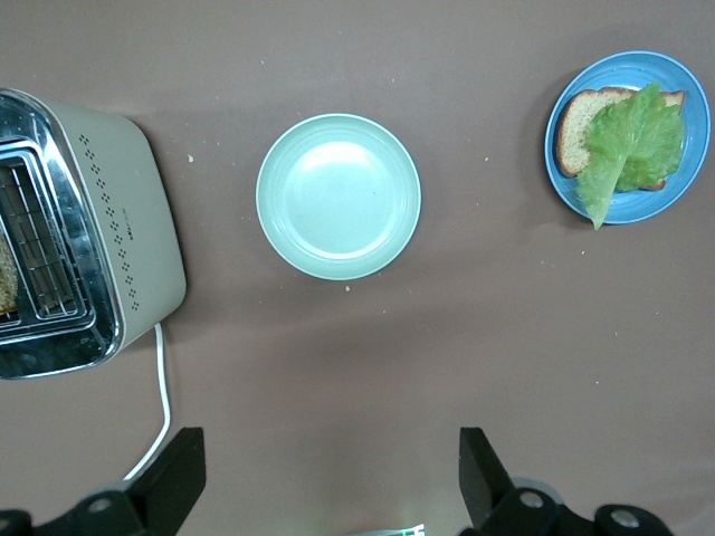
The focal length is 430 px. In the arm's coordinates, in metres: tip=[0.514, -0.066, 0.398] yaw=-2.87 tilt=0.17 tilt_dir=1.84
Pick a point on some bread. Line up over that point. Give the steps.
Bread: pixel (8, 270)
Where the gripper would land: (352, 242)
Error right in the picture: about -0.303 m
Error up in the picture: about 0.014 m (measured in the arm's xy plane; from this camera angle, the point appears below the landing spot)
Picture right, in the arm's axes = (cos(yaw), sin(yaw)) = (cos(-2.87), sin(-2.87)) = (-0.963, -0.268)
Picture up, in the arm's axes = (-sin(yaw), cos(yaw)) = (0.268, -0.963)
Move = error right * picture right + error up * picture up = -0.303 * (-0.963, -0.268) + 0.014 * (0.268, -0.963) = (0.296, 0.068) m
New position = tip + move = (0.514, -0.066) + (0.296, 0.068) = (0.810, 0.002) m
Distance to move = sqrt(0.296^2 + 0.068^2) = 0.304 m
Lined up already (within 0.02 m)? 0.304 >= 0.02, so no
